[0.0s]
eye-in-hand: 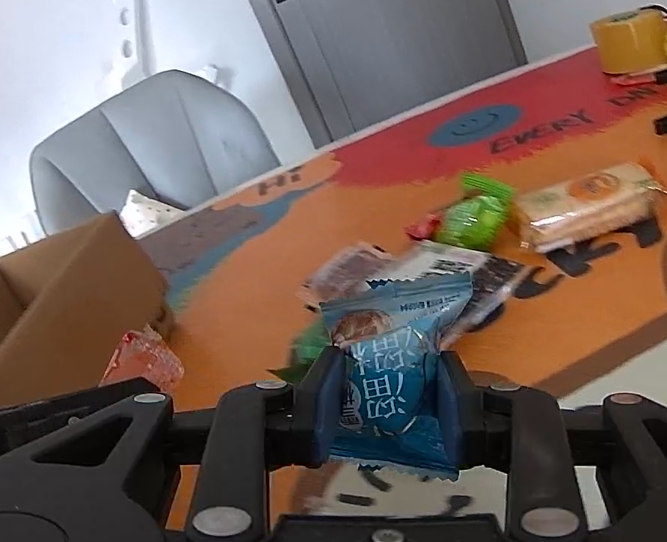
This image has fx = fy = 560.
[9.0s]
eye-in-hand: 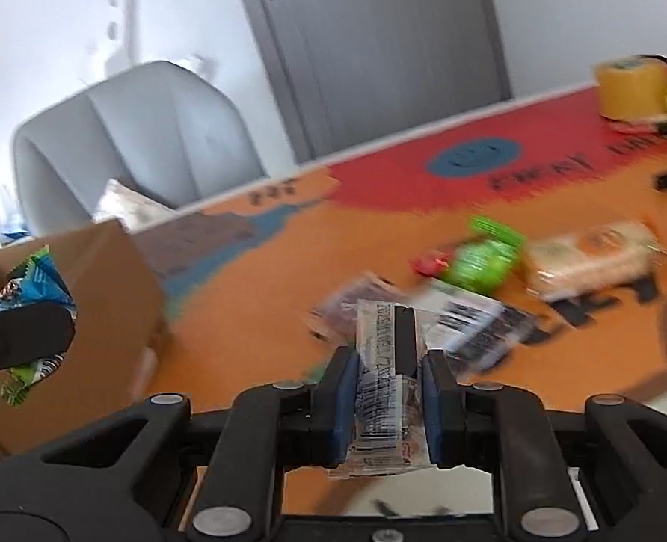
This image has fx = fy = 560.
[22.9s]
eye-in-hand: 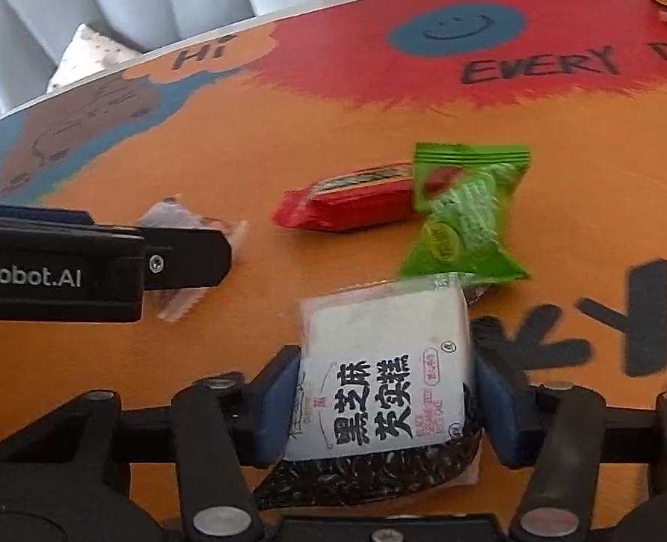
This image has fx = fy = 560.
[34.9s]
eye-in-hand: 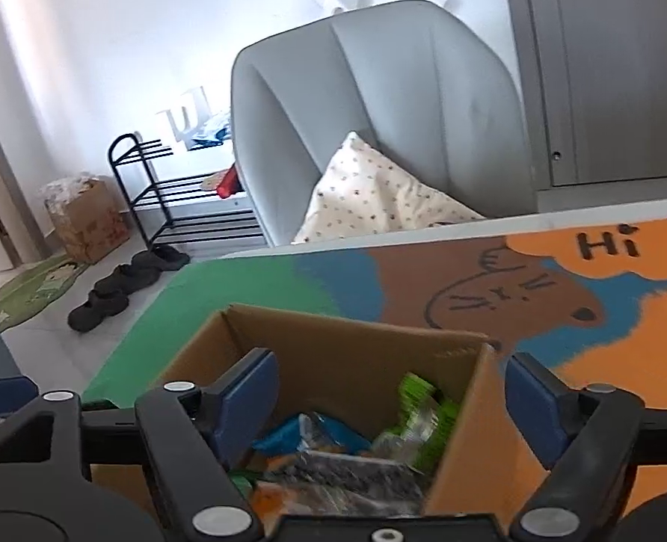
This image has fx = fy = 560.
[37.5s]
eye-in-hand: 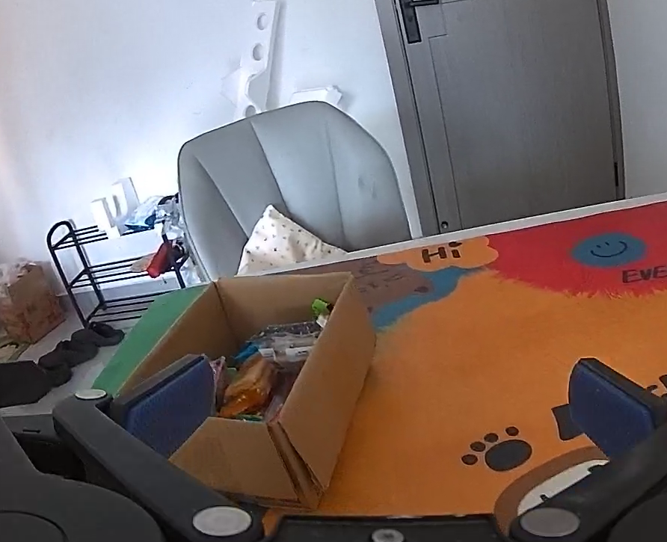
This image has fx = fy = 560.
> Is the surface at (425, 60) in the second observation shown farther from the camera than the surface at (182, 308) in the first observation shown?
Yes
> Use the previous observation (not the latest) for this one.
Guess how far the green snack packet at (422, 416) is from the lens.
259 millimeters
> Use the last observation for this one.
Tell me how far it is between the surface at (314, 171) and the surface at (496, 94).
1157 millimeters
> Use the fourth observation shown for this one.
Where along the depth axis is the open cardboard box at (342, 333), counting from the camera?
279 millimeters
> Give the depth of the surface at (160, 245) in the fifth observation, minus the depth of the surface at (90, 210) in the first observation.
1354 millimeters
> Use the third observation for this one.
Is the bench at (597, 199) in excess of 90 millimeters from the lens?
Yes
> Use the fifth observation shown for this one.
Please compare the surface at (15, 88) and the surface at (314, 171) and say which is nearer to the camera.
The surface at (314, 171)
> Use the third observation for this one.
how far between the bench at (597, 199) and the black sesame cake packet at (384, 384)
139 millimeters
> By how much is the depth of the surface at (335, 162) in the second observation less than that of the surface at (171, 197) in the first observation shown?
448 millimeters
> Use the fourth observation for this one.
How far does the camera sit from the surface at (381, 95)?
900 millimeters
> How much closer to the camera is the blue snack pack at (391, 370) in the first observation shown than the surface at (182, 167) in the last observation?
970 millimeters
